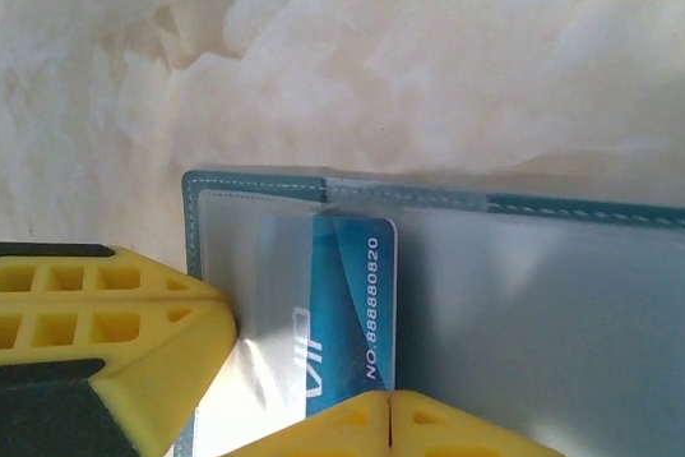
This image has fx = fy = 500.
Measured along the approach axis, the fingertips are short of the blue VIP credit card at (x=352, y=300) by 1.8 centimetres.
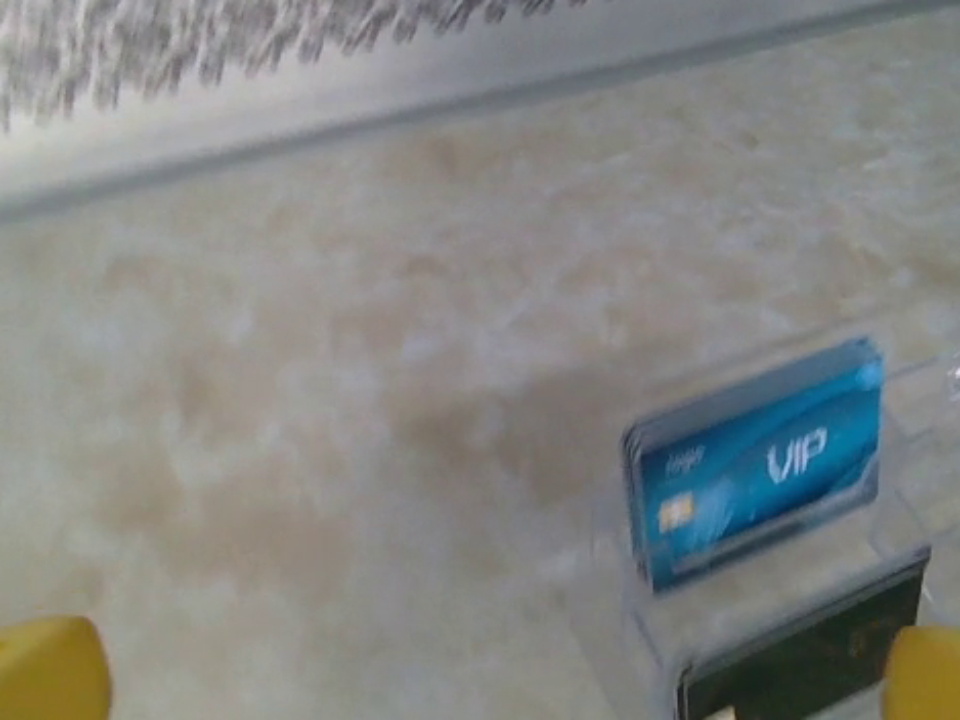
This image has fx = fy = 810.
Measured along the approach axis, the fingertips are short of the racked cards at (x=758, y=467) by 13.5 centimetres.
